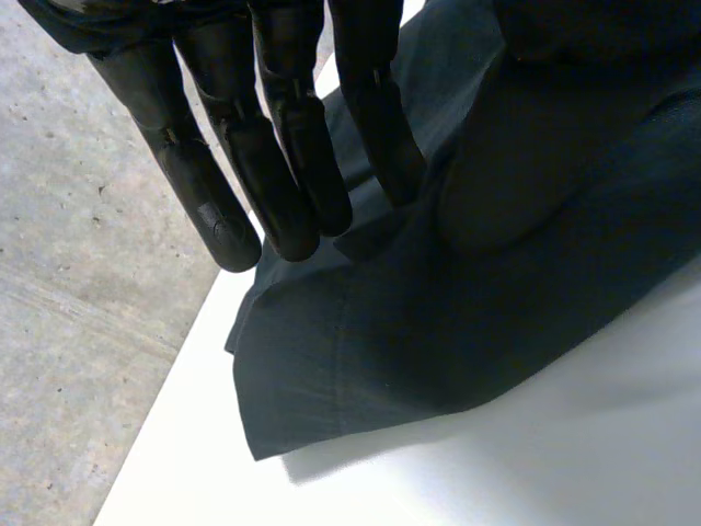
<question>Distance between the spot at pixel (82, 460) and the spot at pixel (20, 316) please
Report lengths in centimetres. A rough figure will do.</question>
<answer>15 cm</answer>
<question>Point to the grey floor.</question>
<answer>(66, 275)</answer>
